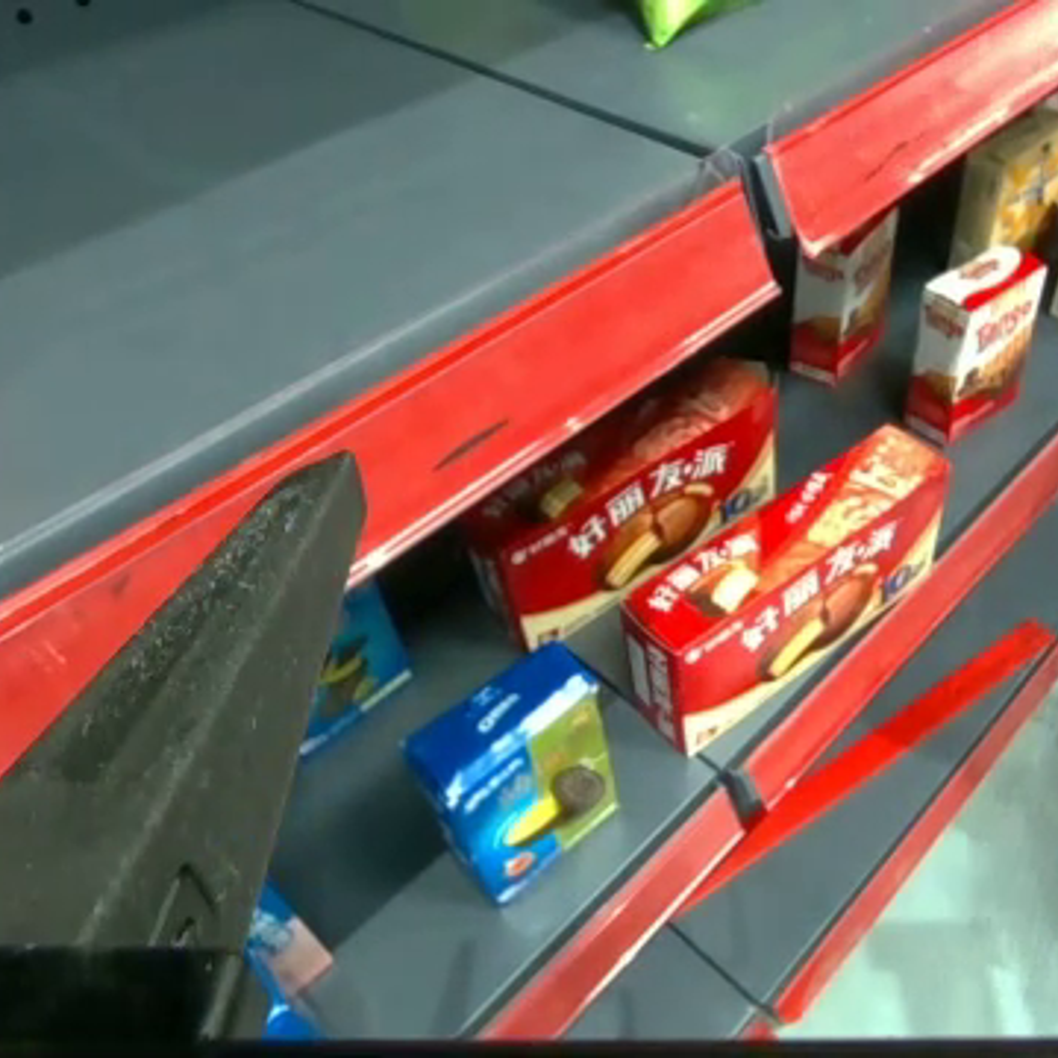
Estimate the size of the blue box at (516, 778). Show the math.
Real size: about 10.0 cm
Edge pixels: (445, 828), (602, 719)
Apparent size = sqrt((602 - 445)^2 + (828 - 719)^2) = 191 px
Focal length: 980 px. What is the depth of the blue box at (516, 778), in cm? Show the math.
Depth = focal length * real size / apparent size = 980 * 10.0 / 191 = 51.3 cm
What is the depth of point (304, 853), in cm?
59.3
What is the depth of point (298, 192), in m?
0.310
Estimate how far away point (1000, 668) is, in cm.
111.2
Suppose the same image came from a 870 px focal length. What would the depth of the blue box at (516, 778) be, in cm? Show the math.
Depth = focal length * real size / apparent size = 870 * 10.0 / 191 = 45.5 cm
